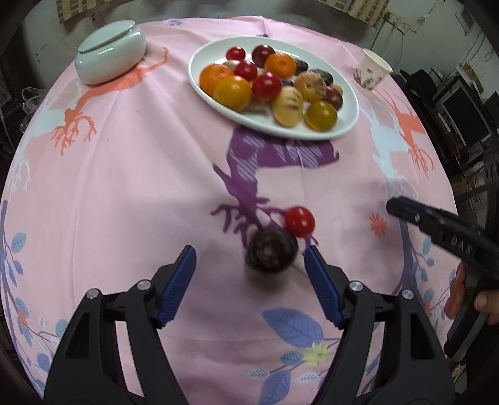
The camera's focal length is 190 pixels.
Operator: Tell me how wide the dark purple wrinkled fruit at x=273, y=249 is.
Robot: roughly 4.0 cm
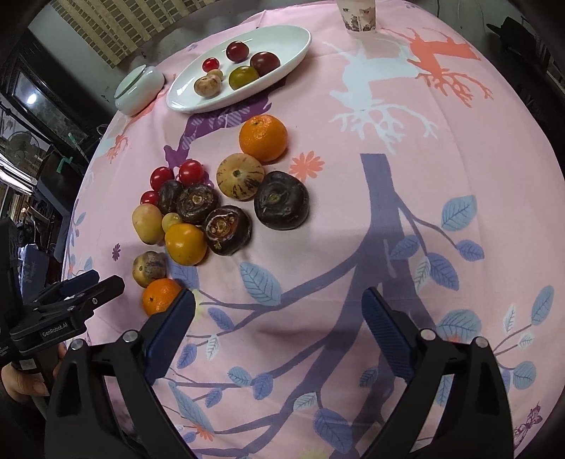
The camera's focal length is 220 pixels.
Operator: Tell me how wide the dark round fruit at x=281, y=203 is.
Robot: roughly 4.5 cm
